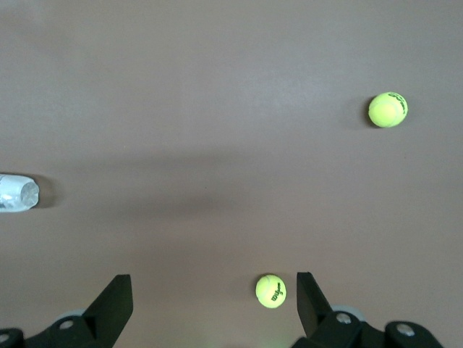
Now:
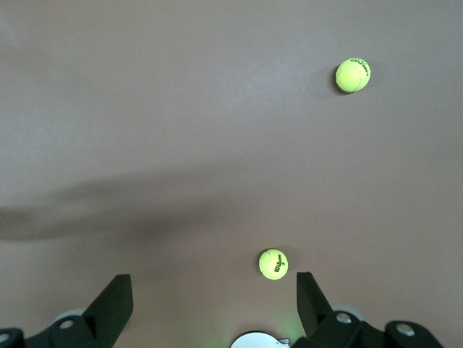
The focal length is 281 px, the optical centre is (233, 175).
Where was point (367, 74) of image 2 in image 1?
[404, 112]
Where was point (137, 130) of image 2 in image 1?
[152, 130]
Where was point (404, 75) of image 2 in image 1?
[441, 117]
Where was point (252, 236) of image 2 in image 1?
[253, 258]
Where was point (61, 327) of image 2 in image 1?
on the gripper
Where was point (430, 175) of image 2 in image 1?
[450, 225]
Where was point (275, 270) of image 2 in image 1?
[273, 298]
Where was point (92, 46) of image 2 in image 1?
[118, 35]
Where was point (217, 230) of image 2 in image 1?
[218, 246]
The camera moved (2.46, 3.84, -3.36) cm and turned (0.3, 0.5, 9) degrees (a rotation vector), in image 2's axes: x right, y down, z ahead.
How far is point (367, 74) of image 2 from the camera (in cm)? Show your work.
Same point in image 1: (404, 112)
Lens distortion: small
Without the rotation = (404, 112) rotated by (-0.3, -0.5, -9) degrees = (389, 88)
Parallax in x = 389 − 367 = 22 px
Pixels from centre = 389 − 233 = 156 px
Depth = (focal length × move right − pixels from centre × move ahead) / parallax = (281 × 2.46 − 156 × (-3.36)) / 22 = (691.26 − (-524.16)) / 22 = 1215.42 / 22 = 55.2 cm
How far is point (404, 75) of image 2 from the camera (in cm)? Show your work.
Same point in image 1: (441, 117)
Lens distortion: small
Without the rotation = (441, 117) rotated by (-0.3, -0.5, -9) degrees = (426, 88)
Parallax in x = 426 − 404 = 22 px
Pixels from centre = 426 − 233 = 193 px
Depth = (focal length × move right − pixels from centre × move ahead) / parallax = (281 × 2.46 − 193 × (-3.36)) / 22 = (691.26 − (-648.48)) / 22 = 1339.74 / 22 = 60.9 cm
